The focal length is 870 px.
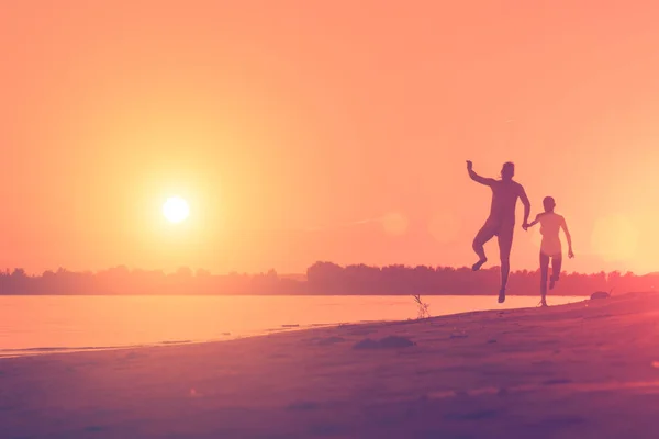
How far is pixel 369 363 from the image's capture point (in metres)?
13.3

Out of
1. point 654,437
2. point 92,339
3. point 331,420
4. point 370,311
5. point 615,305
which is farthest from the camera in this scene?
point 370,311

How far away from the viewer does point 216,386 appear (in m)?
12.1

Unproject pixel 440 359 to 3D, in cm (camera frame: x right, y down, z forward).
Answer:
(168, 212, 1311)

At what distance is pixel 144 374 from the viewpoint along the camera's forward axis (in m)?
14.2

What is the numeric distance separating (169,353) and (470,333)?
6.29 meters

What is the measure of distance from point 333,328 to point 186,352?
7.77m

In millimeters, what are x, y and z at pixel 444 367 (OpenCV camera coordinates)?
(1610, 2072, 12172)

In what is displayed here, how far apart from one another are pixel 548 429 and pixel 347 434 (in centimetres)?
191

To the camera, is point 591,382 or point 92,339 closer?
point 591,382

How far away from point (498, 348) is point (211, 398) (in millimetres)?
5039

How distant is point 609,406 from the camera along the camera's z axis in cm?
862

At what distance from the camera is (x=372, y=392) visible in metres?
10.6

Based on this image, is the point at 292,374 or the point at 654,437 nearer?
the point at 654,437

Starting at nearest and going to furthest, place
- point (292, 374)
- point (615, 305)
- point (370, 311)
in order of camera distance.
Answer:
point (292, 374)
point (615, 305)
point (370, 311)

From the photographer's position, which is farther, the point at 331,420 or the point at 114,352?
the point at 114,352

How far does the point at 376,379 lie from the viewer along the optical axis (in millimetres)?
11633

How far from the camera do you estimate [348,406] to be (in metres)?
9.80

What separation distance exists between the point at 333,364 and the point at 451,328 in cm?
613

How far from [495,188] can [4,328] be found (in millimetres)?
35829

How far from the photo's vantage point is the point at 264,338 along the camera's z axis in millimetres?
22438

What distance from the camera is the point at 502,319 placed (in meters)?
20.3

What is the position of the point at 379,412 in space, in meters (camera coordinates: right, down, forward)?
(0.54, 2.08, 9.38)
